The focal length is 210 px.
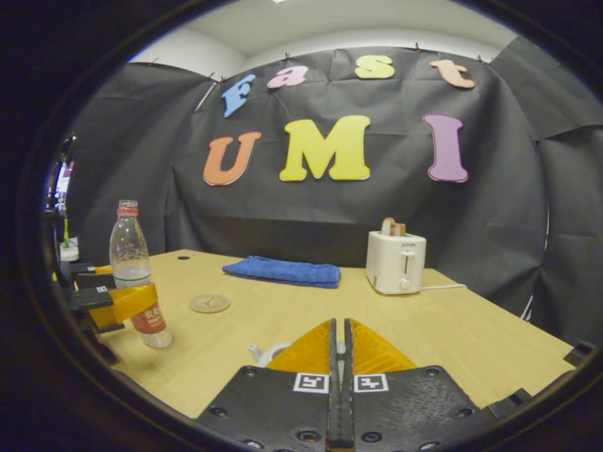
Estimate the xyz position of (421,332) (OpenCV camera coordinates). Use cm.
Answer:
(19.8, 20.5, 26.5)

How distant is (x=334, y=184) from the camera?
758 millimetres

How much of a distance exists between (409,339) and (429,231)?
0.535 meters

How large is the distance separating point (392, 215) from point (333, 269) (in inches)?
12.22

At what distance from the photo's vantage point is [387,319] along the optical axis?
13.21 inches

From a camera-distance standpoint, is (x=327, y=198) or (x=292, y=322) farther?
(x=327, y=198)

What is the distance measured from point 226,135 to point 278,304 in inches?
36.95

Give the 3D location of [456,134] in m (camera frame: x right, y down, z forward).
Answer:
(0.555, -0.421, 0.551)

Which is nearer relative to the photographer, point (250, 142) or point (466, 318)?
point (466, 318)

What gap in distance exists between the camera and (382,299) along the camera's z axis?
0.442 meters

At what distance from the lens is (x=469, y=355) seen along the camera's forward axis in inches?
6.29

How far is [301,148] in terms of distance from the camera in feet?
2.639

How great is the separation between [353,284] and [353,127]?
0.660 meters

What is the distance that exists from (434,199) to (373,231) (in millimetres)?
269

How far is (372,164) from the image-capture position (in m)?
0.702

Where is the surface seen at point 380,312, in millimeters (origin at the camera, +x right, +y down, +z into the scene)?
(160, 203, 370)

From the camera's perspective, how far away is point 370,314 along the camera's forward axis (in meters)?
0.369

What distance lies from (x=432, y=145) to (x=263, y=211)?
0.724 m

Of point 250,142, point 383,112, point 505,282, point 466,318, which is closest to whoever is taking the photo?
point 466,318

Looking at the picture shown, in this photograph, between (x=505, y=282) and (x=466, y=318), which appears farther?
(x=505, y=282)

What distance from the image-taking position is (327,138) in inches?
30.07

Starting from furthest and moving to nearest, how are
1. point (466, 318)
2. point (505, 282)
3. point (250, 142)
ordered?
point (250, 142) → point (505, 282) → point (466, 318)

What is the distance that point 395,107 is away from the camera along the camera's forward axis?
656mm
